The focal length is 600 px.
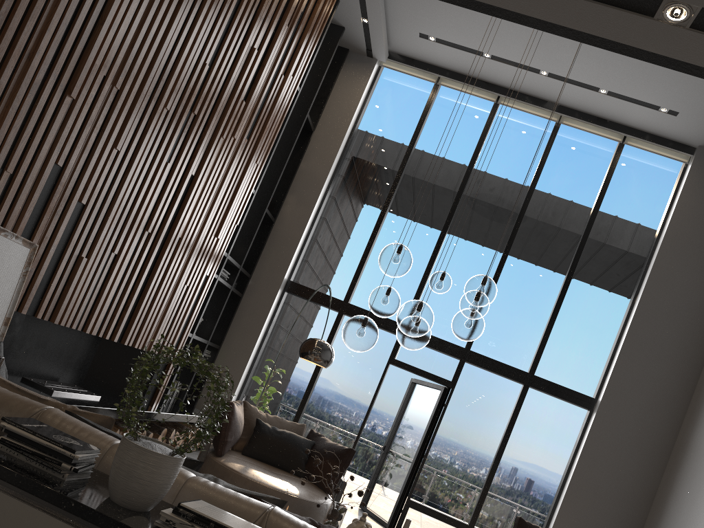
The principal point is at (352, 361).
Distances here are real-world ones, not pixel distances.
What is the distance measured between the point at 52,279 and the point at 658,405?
6.61 metres

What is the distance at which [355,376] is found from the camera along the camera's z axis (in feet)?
26.2

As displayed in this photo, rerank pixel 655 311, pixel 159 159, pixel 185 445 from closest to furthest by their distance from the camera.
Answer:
pixel 185 445 < pixel 159 159 < pixel 655 311

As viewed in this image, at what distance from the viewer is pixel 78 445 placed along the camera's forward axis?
203 centimetres

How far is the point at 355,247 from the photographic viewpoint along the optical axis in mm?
8182

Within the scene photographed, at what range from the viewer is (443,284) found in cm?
434

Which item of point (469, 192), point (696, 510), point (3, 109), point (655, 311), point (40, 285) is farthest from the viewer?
point (469, 192)

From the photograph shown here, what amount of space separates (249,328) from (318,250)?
1.43m

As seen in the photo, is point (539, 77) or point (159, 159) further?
point (539, 77)

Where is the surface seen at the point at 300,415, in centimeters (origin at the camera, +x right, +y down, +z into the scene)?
(-68, 70, 789)

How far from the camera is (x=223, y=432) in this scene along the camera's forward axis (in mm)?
5465

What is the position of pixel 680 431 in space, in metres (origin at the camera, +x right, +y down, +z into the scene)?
(3.90, 0.83, 7.15)

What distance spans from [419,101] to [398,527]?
226 inches

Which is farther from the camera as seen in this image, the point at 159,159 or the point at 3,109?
the point at 159,159

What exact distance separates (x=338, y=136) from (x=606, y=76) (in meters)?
3.35

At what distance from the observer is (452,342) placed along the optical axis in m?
7.88

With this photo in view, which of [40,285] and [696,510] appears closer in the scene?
[40,285]

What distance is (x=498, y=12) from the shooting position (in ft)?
6.46

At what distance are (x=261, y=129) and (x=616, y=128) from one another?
15.2 ft

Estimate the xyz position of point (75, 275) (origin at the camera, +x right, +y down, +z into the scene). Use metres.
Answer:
(-1.97, -0.62, 4.29)

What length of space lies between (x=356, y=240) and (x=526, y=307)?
2429 mm

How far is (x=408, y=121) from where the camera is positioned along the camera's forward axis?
8.31m

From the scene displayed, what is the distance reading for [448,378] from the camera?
7.83m
